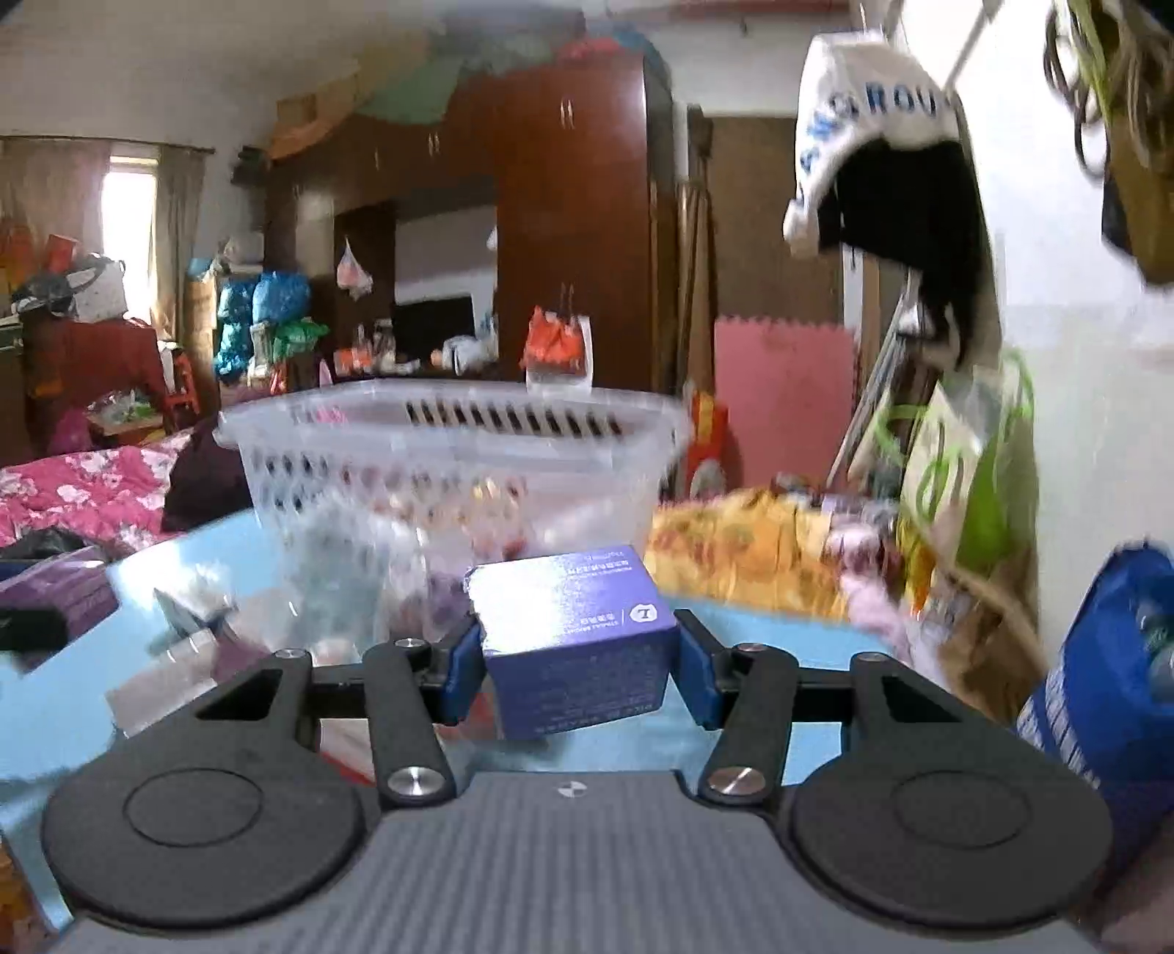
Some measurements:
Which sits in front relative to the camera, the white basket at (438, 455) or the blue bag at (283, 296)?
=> the white basket
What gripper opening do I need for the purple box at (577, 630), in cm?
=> 4.5 cm
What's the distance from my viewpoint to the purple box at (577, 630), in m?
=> 0.124 m
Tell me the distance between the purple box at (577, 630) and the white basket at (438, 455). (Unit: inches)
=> 5.3 in
